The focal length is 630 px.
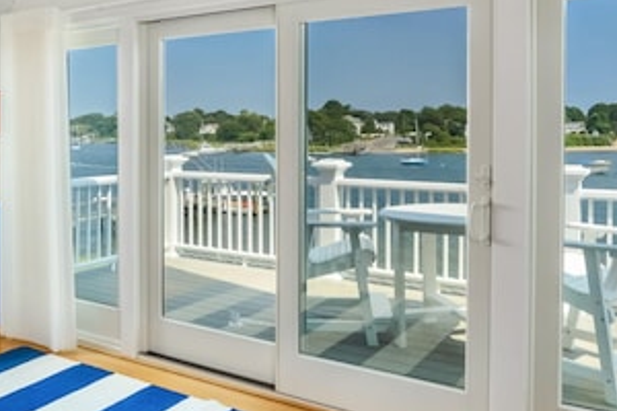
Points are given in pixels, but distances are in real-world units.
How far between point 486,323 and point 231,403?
120cm

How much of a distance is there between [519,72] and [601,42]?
294 mm

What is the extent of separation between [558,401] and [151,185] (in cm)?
209

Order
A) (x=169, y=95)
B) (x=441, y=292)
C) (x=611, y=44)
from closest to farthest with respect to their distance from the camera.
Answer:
(x=611, y=44), (x=441, y=292), (x=169, y=95)

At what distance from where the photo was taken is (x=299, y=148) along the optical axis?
2792mm

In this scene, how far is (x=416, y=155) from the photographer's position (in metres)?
2.58

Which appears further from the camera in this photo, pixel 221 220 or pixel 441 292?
pixel 221 220

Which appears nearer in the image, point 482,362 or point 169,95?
point 482,362

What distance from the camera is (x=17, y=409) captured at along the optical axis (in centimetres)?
279

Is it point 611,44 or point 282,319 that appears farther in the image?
point 282,319

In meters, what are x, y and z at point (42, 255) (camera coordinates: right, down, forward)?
(-1.50, 0.27, 3.51)

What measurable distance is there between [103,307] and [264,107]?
157cm

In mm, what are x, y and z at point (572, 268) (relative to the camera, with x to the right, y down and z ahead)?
(953, 214, 2384)

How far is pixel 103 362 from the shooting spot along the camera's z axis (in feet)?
11.1

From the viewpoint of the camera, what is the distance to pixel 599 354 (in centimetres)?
241

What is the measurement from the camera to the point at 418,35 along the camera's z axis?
2481 millimetres

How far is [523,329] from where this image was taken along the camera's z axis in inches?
93.7

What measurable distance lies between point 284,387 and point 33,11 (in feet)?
7.76

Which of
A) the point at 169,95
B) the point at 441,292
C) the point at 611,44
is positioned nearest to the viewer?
the point at 611,44

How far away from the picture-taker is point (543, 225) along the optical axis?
2372 mm

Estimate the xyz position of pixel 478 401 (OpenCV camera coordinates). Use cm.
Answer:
(64, 73, 255)

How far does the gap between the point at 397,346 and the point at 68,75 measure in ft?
7.62

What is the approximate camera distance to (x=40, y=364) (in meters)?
3.29
